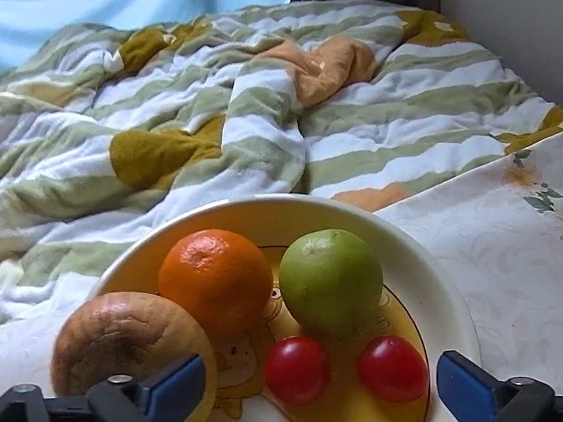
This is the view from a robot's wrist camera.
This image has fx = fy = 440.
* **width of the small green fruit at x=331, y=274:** 5 centimeters
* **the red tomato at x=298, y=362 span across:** 3 centimeters
